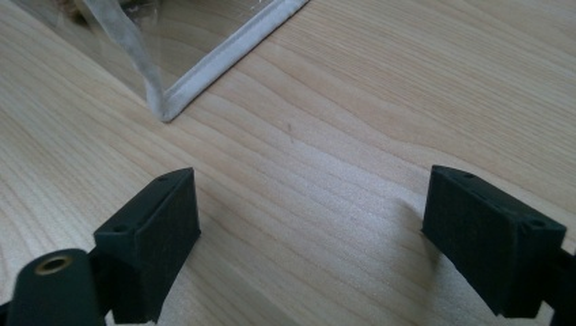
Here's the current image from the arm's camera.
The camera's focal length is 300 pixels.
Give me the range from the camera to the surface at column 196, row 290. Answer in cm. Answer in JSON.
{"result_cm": 9.7}
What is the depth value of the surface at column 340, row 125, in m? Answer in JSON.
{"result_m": 0.127}
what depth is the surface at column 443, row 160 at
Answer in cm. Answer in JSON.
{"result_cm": 11.9}
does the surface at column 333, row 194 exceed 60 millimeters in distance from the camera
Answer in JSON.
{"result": true}
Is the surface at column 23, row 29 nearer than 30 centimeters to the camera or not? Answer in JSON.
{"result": true}
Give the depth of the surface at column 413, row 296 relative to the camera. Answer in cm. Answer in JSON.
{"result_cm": 9.6}
